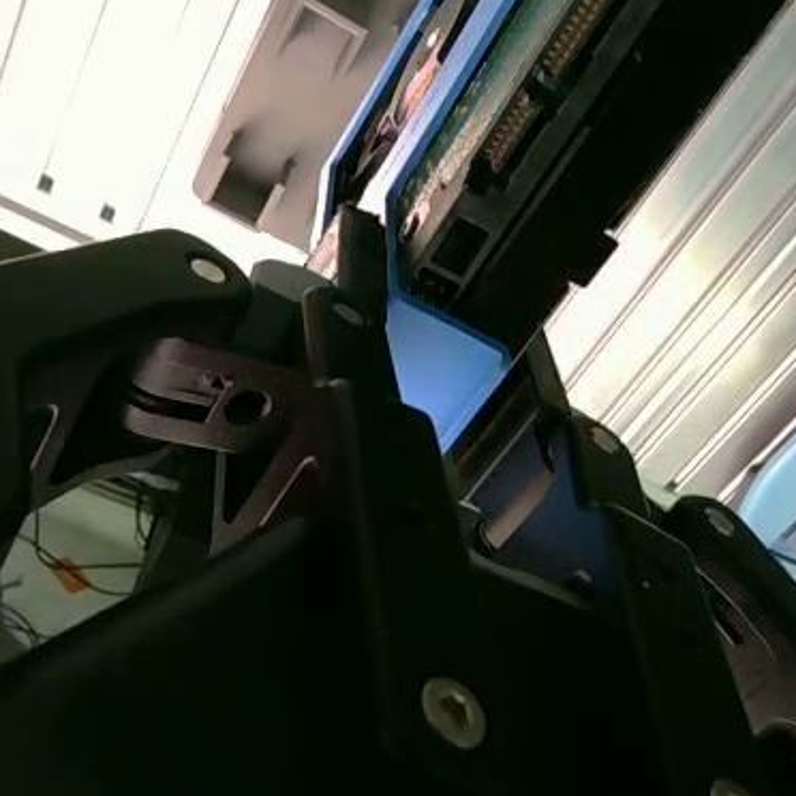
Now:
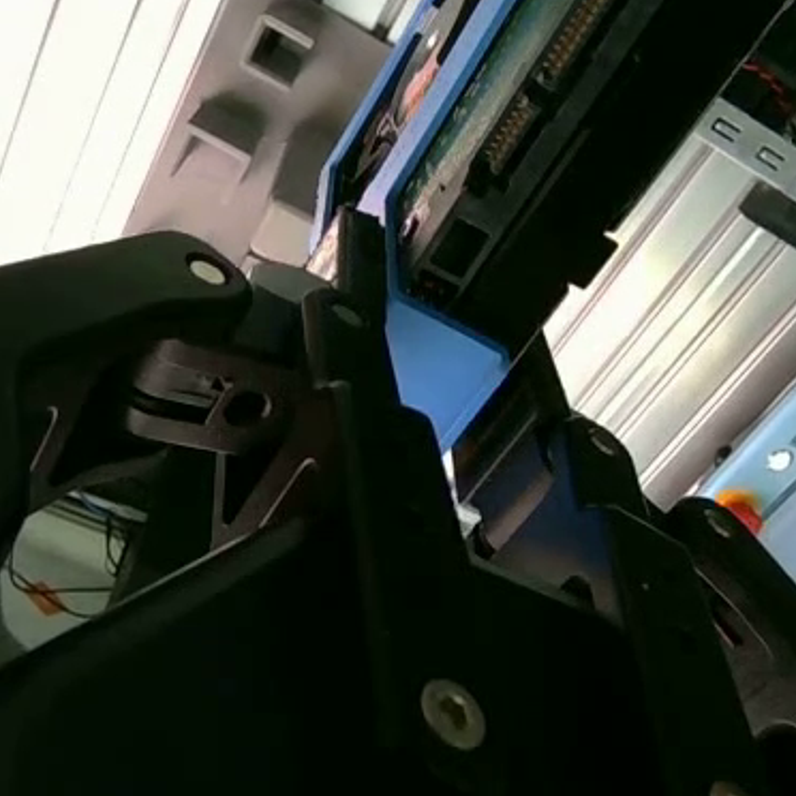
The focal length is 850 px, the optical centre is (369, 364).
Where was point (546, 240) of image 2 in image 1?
moved
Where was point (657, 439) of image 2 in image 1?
[766, 363]
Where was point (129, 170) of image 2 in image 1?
[223, 60]
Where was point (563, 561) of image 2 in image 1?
on the gripper
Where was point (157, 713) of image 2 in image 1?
on the gripper
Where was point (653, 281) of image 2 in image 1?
[775, 185]
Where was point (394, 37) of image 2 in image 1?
out of view
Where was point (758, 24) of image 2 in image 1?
moved
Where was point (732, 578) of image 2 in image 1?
on the gripper
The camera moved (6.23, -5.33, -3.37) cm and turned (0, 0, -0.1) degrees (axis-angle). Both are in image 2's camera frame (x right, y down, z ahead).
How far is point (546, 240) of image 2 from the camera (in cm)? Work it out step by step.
Same point in image 1: it moved, so can't triangulate
Depth by eye ≈ 13.4 cm
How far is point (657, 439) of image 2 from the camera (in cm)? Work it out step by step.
Same point in image 1: (766, 363)
Lens distortion: small
With the camera's turn undone = (766, 363) rotated by (0, 0, 0.1) degrees = (766, 364)
Parallax in x = 766 - 657 = 109 px
Pixels from centre = 766 - 369 = 397 px
Depth = (focal length × move right - pixels from centre × move ahead) / parallax = (850 × 6.23 - 397 × (-3.37)) / 109 = (5295.5 - (-1337.89)) / 109 = 6633.39 / 109 = 60.9 cm
